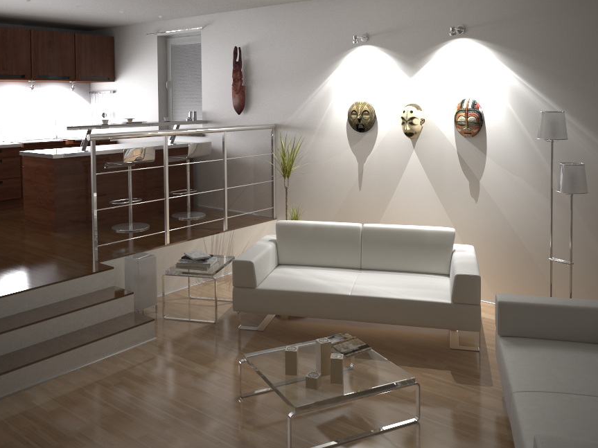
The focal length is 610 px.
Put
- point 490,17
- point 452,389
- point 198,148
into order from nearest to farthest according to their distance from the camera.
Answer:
point 452,389
point 490,17
point 198,148

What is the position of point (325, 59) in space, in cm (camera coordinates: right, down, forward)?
(27, -168, 605)

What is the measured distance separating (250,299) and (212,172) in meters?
3.02

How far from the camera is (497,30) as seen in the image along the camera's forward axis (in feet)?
16.2

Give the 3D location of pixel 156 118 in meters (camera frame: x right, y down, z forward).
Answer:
(-1.88, -1.38, 7.85)

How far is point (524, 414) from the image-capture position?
9.38 feet

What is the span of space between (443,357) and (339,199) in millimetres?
2267

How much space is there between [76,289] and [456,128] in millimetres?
3395

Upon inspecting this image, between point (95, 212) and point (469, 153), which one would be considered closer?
point (95, 212)

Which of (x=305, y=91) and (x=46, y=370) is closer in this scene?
(x=46, y=370)

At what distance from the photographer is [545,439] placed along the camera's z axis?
2.29 m

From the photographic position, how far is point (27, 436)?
134 inches

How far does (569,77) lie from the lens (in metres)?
4.69

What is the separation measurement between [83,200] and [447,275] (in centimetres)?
372

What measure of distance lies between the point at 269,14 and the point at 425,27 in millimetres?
1884

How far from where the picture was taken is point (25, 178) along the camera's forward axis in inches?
250

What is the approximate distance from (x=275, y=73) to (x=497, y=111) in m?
2.49

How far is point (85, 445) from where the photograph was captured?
10.9 feet

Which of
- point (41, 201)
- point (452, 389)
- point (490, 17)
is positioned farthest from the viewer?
point (41, 201)

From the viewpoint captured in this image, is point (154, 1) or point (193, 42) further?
point (193, 42)

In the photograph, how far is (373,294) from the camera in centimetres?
445

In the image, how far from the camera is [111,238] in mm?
5860

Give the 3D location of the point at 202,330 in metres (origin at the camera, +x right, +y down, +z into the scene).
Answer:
(-0.74, 0.81, 4.84)
